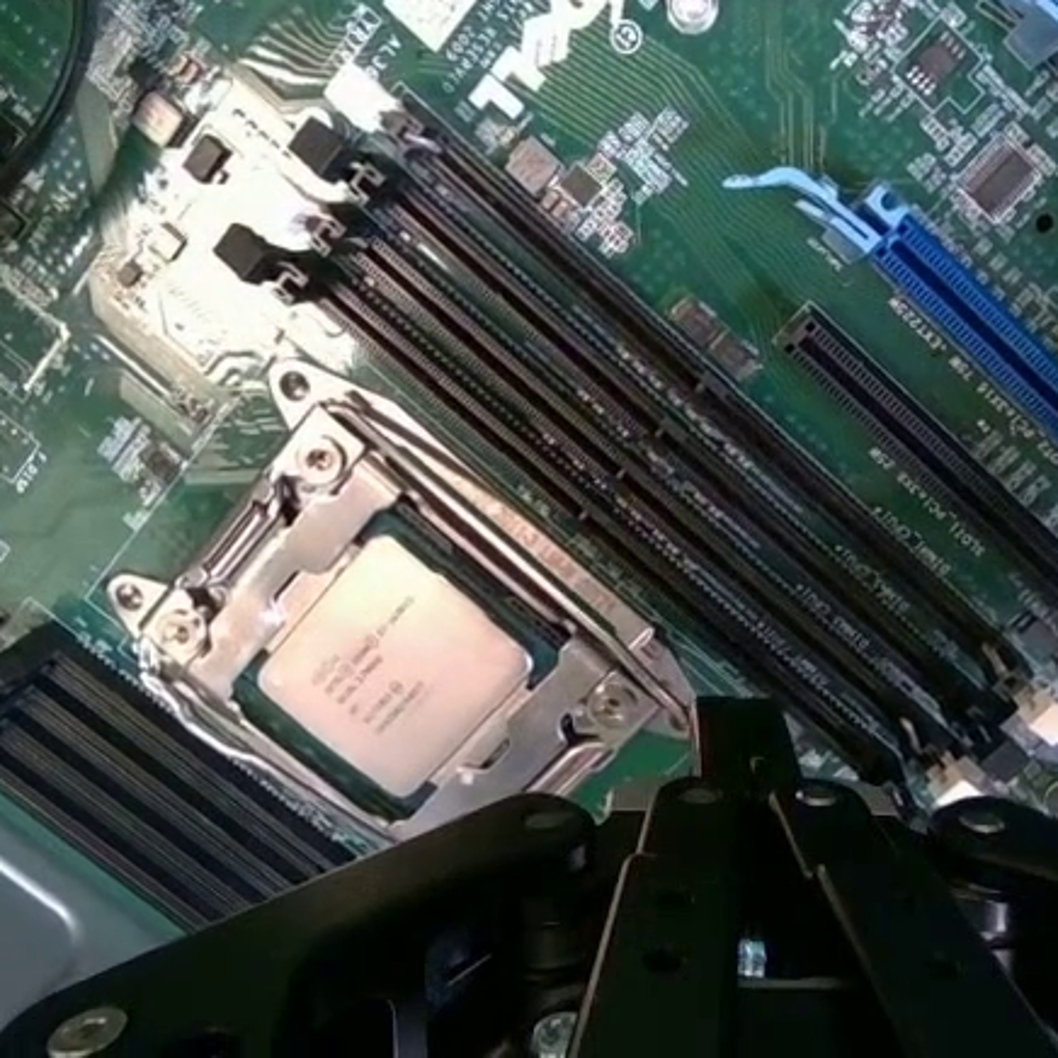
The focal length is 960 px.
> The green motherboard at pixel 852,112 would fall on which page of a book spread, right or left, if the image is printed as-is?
Right
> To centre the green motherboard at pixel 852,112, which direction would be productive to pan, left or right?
Right
